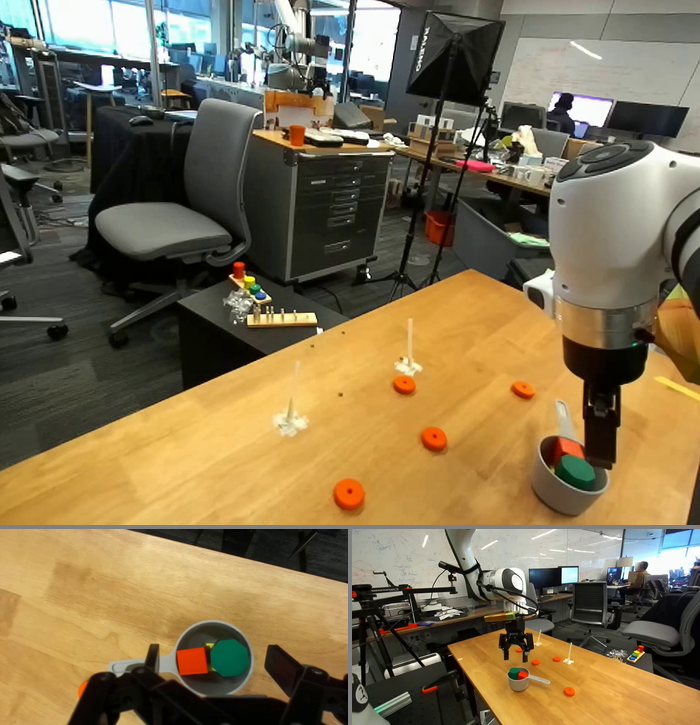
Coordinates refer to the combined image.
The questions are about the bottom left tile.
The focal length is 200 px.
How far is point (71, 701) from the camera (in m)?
0.315
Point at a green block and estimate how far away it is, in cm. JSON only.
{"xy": [229, 658], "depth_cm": 21.2}
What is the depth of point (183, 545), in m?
0.284
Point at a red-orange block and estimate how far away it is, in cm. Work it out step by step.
Position in the image: (192, 661)
Opposite edges: (178, 662), (206, 659)
Size in the image = sqrt((206 - 178)^2 + (662 - 659)^2) = 28 px
True size: about 3.2 cm
Depth = focal length * true size / size in the image = 200 * 3.2 / 28 = 22.9 cm
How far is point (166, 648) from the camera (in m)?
0.287
